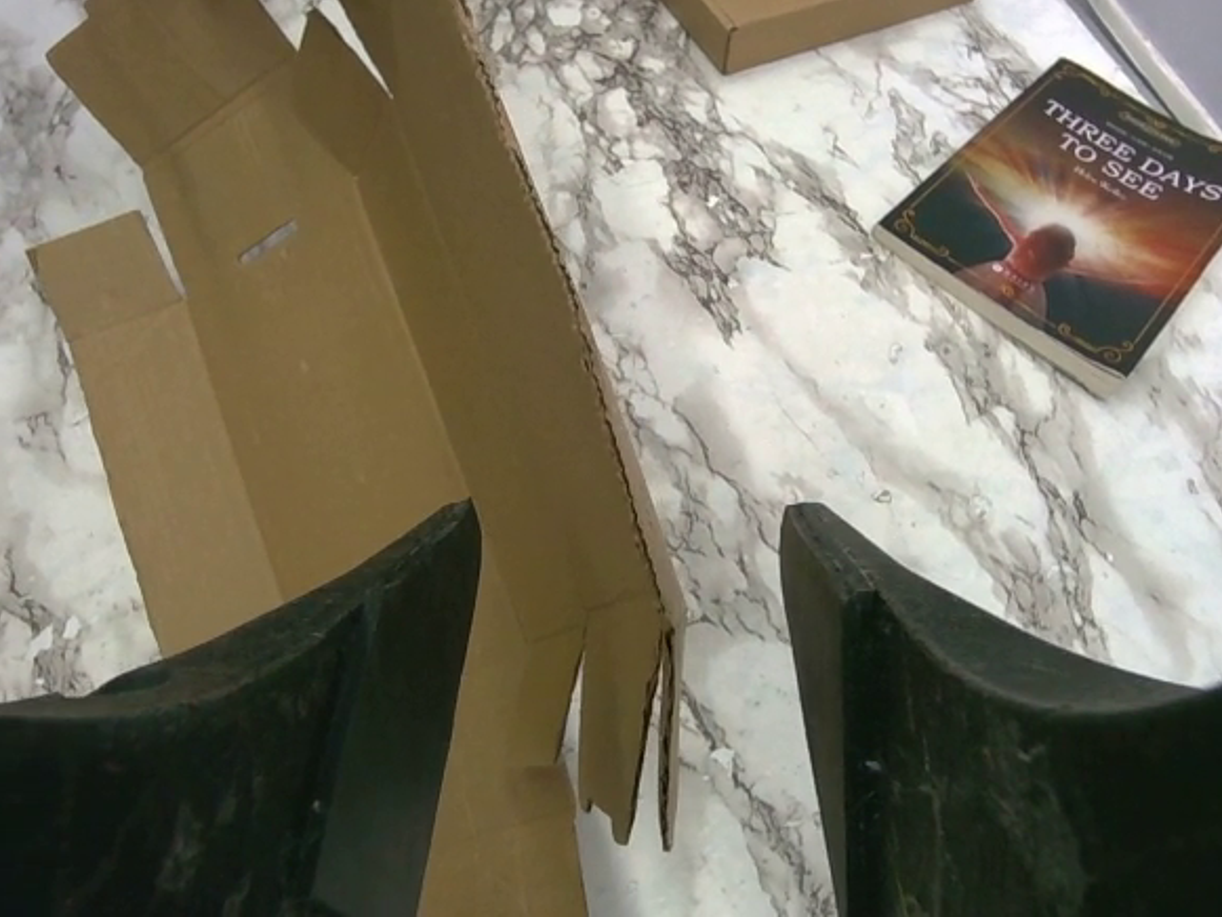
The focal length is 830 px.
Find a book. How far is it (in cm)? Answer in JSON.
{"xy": [1080, 213], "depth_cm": 45.2}
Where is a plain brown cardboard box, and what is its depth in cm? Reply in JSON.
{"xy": [754, 1], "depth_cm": 48.3}
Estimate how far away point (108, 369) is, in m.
0.312
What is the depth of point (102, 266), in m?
0.318
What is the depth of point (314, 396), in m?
0.292
